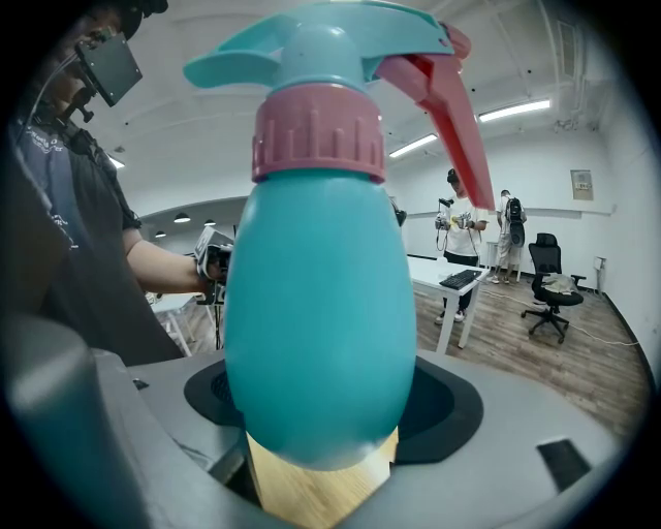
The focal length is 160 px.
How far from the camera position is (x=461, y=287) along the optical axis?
0.742 meters

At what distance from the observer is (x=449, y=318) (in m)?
0.841
